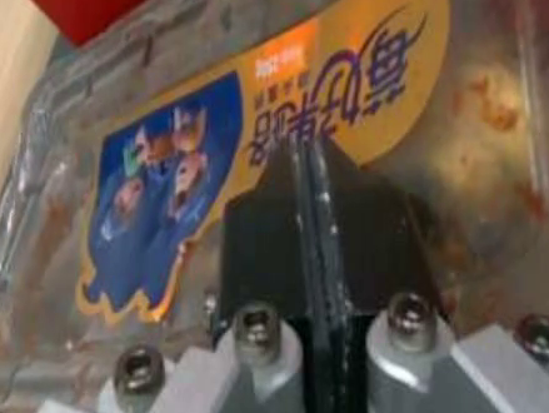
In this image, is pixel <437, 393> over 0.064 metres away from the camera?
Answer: yes
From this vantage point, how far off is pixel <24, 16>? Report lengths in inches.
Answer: roughly 16.7 inches
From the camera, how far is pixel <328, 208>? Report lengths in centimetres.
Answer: roughly 12.7 centimetres
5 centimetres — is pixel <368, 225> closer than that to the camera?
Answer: no
